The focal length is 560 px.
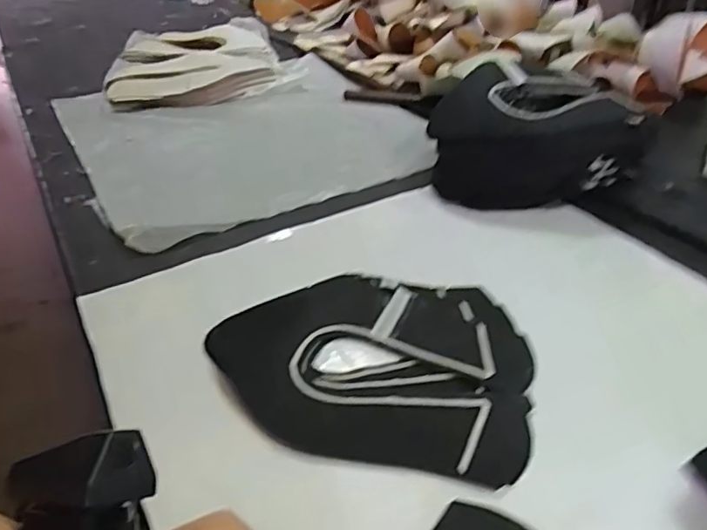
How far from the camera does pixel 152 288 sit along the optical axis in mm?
523

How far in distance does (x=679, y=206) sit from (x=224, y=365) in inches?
20.91

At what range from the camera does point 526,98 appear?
0.676m

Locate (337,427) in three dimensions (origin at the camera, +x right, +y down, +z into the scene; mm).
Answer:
(-11, 114, 395)

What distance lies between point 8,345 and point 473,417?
5.197 ft

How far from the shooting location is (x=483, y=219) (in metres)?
0.629

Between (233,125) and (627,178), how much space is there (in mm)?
541

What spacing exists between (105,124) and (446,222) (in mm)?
559

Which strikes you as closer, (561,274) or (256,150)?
(561,274)

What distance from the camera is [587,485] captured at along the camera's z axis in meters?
0.358

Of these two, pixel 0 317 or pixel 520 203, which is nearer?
pixel 520 203

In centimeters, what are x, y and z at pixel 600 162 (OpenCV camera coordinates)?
(26.9, -11.2, 61.4)

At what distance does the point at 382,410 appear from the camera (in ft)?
1.325

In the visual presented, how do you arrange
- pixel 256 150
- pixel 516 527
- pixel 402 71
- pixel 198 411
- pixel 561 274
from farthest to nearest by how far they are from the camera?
pixel 402 71, pixel 256 150, pixel 561 274, pixel 198 411, pixel 516 527

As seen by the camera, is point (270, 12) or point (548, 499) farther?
point (270, 12)

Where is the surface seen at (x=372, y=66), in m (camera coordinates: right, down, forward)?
(0.035, -0.361, 1.024)

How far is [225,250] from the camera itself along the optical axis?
22.39 inches

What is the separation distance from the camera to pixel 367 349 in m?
0.454

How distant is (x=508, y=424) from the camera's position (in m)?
0.388

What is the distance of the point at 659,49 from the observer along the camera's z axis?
79.3 cm

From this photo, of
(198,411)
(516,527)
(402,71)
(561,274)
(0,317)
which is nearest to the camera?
(516,527)

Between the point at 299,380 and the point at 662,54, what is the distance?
71.5cm

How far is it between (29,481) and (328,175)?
49.6cm
